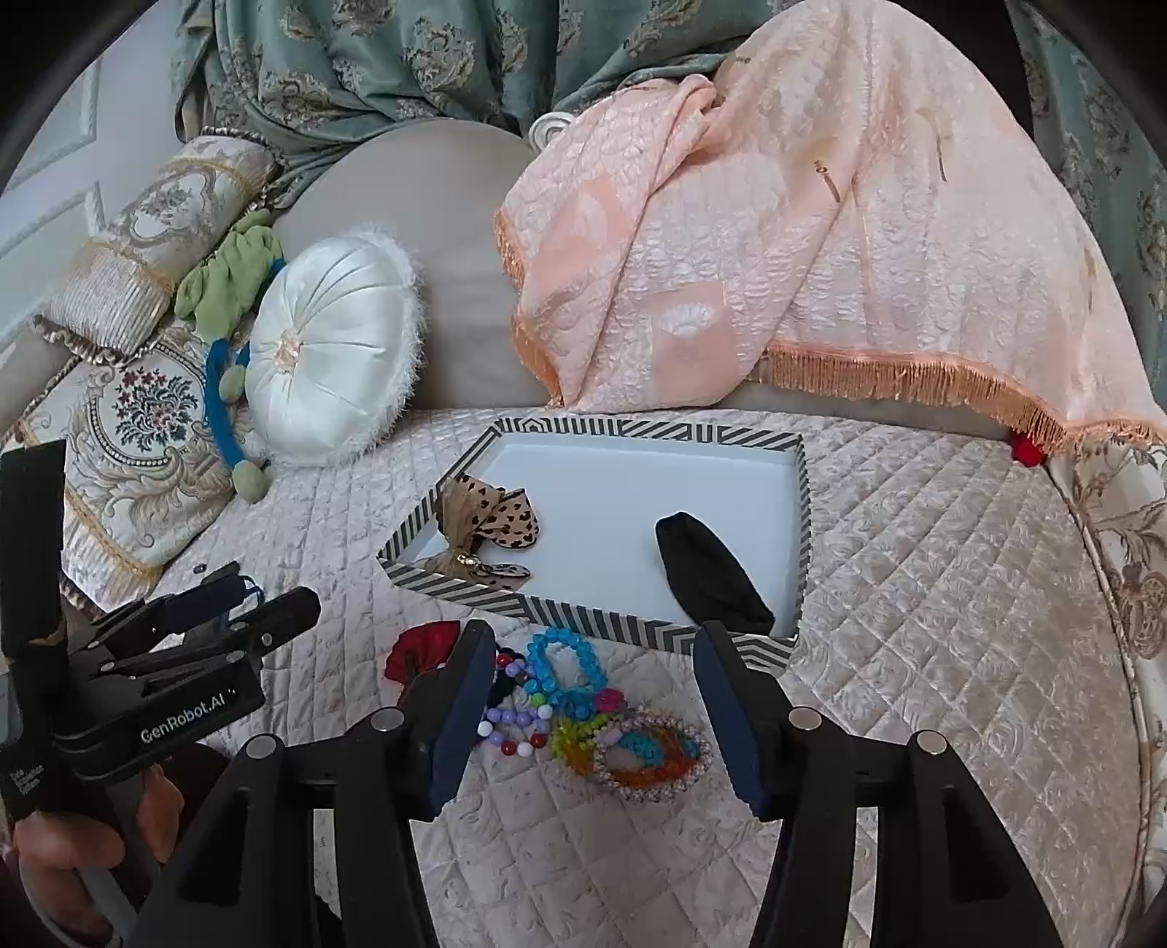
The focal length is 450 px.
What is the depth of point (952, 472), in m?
0.35
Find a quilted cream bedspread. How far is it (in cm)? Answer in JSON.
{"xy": [954, 610], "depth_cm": 24.7}
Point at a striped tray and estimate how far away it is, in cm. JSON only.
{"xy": [597, 491], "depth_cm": 42.1}
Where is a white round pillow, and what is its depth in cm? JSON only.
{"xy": [338, 324], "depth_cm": 51.2}
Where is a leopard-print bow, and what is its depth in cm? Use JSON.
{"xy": [475, 511], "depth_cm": 33.4}
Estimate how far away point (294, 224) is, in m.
0.61
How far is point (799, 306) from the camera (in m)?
0.39
